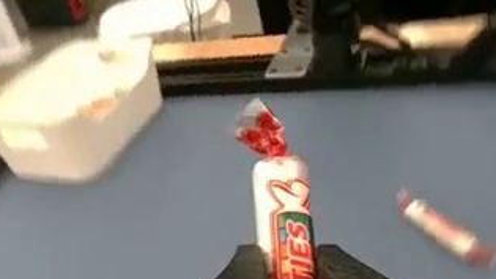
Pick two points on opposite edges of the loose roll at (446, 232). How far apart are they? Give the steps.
Real size ≈ 8.7 cm
Edges: (397, 201), (494, 263)
Apparent size = √((494 − 397)² + (263 − 201)²) = 115 px
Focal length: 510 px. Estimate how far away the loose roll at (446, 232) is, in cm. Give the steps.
Depth = focal length × real size ÷ apparent size = 510 × 8.7 ÷ 115 = 38.6 cm
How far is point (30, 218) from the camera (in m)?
0.512
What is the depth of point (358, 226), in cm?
40.8
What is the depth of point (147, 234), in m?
0.453
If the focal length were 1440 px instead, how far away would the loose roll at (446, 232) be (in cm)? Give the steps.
Depth = focal length × real size ÷ apparent size = 1440 × 8.7 ÷ 115 = 108.9 cm
